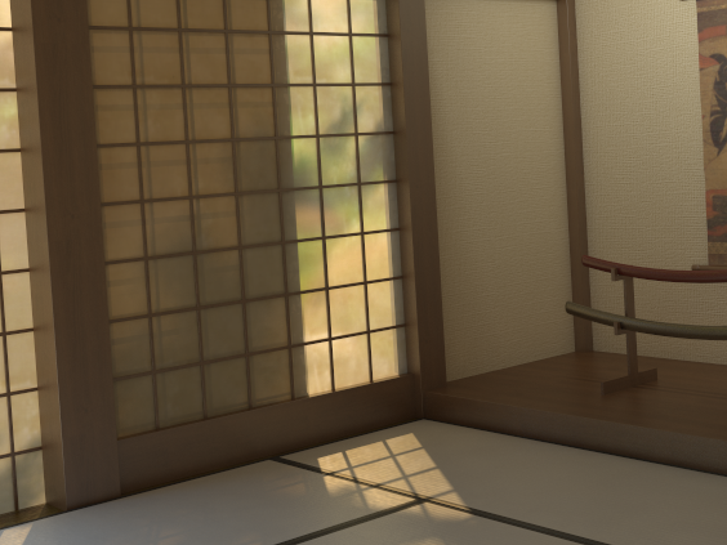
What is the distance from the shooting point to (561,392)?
5.80m

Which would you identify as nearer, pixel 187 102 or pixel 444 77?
pixel 187 102

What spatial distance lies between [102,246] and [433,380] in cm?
208

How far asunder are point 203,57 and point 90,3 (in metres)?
0.60

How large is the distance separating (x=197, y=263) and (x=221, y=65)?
0.92 m

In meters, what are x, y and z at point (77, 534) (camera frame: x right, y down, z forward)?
(-1.08, 0.99, 4.29)

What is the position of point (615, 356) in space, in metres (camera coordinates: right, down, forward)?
(1.43, 0.47, 6.71)

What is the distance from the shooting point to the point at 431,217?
5.97 m

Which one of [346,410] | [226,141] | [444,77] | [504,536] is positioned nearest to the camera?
[504,536]

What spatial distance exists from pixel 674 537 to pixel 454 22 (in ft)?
10.3

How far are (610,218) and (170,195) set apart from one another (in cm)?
285

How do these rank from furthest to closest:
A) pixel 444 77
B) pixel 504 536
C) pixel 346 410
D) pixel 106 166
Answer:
1. pixel 444 77
2. pixel 346 410
3. pixel 106 166
4. pixel 504 536

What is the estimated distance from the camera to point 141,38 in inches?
192

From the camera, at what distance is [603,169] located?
6716mm

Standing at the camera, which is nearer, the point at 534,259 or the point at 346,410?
the point at 346,410

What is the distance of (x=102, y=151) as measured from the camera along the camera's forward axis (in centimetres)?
476

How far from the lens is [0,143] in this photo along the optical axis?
4.56 m

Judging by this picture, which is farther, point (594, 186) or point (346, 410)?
point (594, 186)

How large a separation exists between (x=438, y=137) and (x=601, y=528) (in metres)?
2.58

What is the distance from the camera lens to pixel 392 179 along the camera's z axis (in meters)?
5.91

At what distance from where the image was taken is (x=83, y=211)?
4610mm

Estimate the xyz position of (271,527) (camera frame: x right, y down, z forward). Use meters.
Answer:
(-0.34, 0.95, 4.29)

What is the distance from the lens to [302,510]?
176 inches
